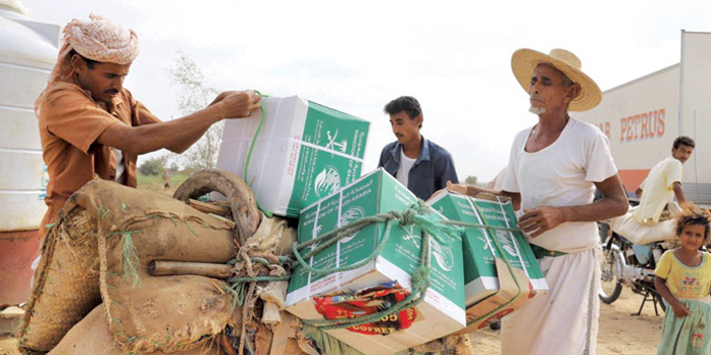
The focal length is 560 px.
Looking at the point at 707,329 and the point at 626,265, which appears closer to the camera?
the point at 707,329

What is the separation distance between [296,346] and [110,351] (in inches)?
22.6

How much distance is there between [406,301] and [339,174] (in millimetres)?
766

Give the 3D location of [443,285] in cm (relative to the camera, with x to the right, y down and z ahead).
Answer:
(27, 34, 174)

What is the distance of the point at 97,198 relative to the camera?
62.9 inches

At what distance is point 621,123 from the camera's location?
11.6 meters

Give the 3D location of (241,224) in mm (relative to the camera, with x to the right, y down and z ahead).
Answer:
(-380, 155, 1863)

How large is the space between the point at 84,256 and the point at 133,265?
23 cm

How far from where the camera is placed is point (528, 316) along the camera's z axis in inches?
104

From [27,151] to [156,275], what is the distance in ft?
13.6

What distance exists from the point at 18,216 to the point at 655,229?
6.59 m

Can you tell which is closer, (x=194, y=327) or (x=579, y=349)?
(x=194, y=327)

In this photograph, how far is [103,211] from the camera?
62.2 inches

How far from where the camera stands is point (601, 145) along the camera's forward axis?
2.51 metres

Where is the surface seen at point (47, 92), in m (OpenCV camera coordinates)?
(-1.17, -0.32, 2.12)

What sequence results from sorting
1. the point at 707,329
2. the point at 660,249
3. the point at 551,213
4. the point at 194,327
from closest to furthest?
the point at 194,327, the point at 551,213, the point at 707,329, the point at 660,249

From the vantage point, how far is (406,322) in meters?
1.71

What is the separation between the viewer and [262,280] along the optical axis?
177 cm

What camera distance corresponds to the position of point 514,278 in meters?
2.05

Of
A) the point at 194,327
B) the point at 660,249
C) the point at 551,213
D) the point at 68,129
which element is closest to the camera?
the point at 194,327

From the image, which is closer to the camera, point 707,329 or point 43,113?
point 43,113

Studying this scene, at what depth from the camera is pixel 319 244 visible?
1.87 meters

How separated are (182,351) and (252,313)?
23cm
